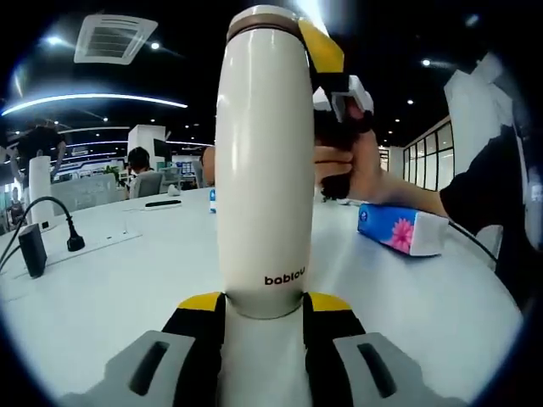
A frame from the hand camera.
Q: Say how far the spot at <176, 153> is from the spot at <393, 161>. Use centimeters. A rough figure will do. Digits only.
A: 794
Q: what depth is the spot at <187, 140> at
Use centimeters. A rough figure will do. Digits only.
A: 527
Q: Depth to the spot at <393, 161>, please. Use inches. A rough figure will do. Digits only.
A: 221
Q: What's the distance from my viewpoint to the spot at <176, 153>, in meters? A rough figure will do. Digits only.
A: 5.31
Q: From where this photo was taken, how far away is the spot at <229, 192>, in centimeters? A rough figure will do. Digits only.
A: 9
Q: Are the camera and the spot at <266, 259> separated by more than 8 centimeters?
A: yes
